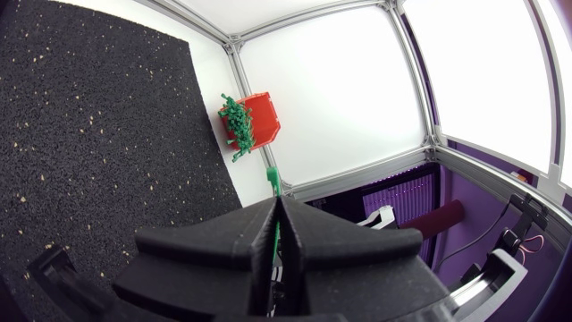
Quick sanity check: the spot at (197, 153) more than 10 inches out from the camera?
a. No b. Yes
b.
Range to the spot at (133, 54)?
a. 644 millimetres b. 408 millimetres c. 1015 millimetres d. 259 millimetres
d.
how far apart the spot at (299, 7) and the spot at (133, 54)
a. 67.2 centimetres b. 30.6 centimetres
a.
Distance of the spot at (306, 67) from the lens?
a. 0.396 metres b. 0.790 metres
b.
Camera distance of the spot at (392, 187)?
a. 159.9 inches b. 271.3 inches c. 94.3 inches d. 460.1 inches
c.
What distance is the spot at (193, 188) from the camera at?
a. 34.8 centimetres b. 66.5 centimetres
a.
